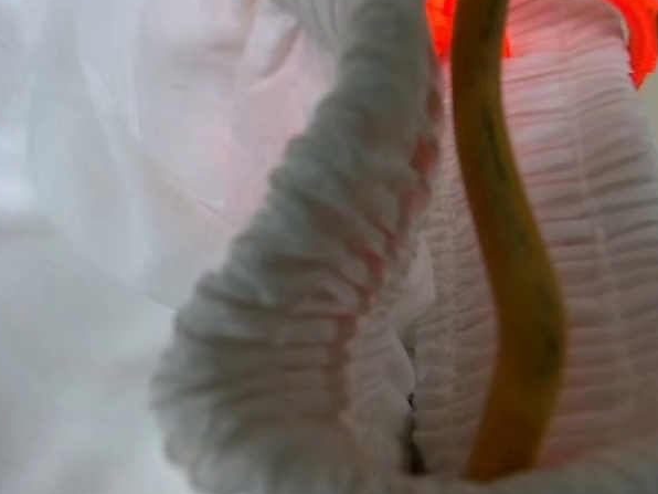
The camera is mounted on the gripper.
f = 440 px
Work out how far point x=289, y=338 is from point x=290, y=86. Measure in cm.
7.9 cm.
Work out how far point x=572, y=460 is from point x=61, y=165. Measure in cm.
19.5 cm.
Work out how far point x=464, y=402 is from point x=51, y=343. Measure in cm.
17.2 cm.
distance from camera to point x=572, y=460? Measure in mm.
80 mm.
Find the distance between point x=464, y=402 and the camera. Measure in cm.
9.9 cm.
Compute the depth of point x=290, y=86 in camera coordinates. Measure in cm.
12.6 cm.
